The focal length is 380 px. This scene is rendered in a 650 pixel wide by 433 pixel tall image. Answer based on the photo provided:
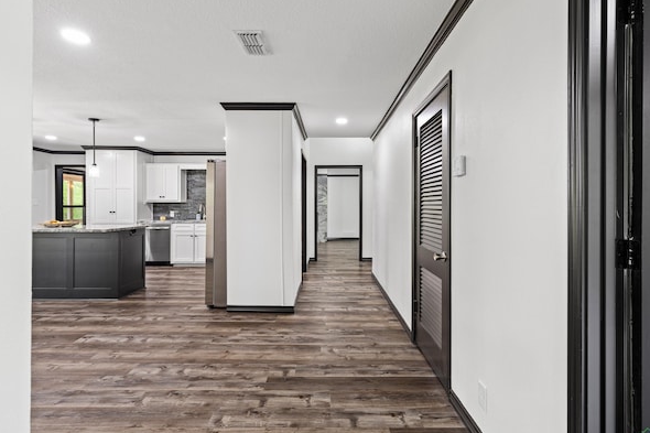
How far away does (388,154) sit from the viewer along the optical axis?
15.7 ft

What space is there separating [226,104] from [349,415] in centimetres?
343

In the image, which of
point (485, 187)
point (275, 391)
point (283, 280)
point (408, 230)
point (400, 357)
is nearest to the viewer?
point (485, 187)

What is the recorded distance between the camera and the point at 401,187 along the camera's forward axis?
12.9 feet

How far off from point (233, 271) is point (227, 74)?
2125 millimetres

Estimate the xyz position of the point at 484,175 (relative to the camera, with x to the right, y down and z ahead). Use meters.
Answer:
(0.79, -0.20, 1.88)

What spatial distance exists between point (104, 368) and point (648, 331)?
3260mm

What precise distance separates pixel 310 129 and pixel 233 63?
2866 mm

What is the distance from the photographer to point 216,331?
374 centimetres

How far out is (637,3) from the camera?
1.10 meters

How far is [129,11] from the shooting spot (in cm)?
234

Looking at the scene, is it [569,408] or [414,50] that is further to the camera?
[414,50]

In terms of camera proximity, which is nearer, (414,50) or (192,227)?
(414,50)

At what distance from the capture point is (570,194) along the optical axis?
3.93 feet

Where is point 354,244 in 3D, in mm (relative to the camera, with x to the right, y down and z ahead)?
(905, 845, 11756)

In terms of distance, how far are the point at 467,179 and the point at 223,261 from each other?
10.6 feet

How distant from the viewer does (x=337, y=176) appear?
13045mm

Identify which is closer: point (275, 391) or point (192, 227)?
point (275, 391)

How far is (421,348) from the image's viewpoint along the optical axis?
3.12 metres

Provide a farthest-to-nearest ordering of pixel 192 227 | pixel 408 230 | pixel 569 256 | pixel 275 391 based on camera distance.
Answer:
pixel 192 227 → pixel 408 230 → pixel 275 391 → pixel 569 256

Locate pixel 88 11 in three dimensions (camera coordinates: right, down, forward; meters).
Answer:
(-1.47, -1.27, 2.36)

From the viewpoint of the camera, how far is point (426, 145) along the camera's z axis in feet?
9.65

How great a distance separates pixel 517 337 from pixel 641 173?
0.78 m
